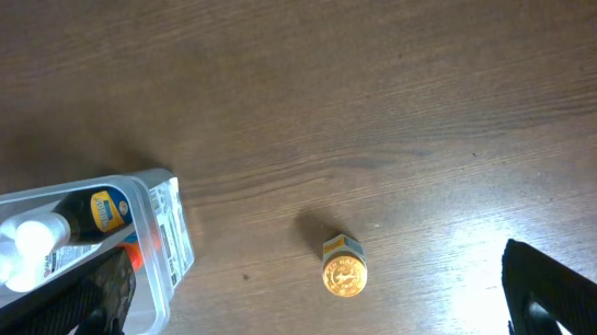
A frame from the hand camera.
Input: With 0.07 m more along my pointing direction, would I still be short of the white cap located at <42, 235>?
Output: Yep
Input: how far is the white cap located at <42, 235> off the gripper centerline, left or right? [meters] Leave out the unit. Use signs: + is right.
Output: -0.191
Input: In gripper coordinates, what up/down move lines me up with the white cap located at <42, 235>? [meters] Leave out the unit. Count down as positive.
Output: 0.101
